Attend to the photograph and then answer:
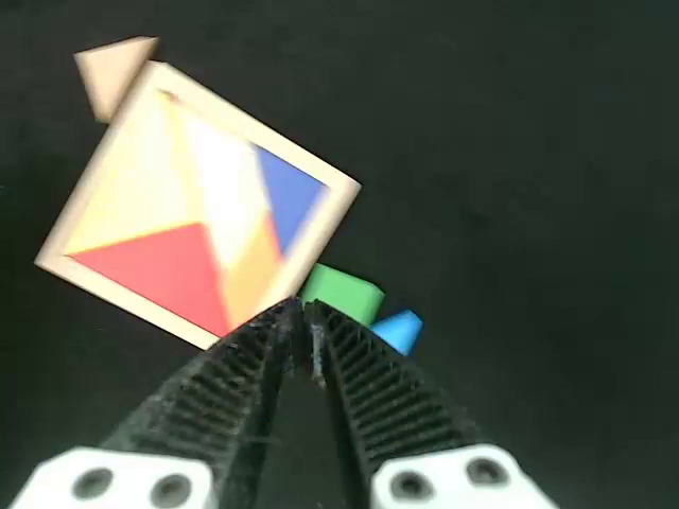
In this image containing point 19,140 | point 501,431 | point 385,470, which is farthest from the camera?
point 501,431

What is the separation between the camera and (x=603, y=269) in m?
0.296

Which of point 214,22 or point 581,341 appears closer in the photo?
point 214,22

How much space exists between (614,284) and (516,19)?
0.170 metres

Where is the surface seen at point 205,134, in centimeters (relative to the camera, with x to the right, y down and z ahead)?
(-6.9, -6.1, 26.2)

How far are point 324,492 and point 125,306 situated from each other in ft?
0.514

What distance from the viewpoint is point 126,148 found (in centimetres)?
25.7

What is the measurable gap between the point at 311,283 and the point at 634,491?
0.252m

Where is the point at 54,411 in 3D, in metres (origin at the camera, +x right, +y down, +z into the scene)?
(-0.152, 0.090, 0.264)

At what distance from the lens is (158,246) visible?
0.859 feet

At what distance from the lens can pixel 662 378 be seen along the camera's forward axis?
0.306 meters

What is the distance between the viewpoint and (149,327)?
0.266 meters

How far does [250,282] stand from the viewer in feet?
0.876

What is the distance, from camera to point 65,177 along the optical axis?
0.258 metres

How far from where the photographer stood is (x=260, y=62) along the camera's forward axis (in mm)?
265

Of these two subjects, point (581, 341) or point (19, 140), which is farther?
point (581, 341)

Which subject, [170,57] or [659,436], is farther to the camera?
[659,436]

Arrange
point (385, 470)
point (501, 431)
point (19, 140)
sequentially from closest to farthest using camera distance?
point (385, 470), point (19, 140), point (501, 431)

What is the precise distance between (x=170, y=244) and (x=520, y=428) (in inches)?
9.26

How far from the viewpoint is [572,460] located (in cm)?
30.3

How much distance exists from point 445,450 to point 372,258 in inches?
7.87

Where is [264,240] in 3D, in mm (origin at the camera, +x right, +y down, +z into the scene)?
(-38, -4, 268)

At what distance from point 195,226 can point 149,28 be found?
0.108 meters
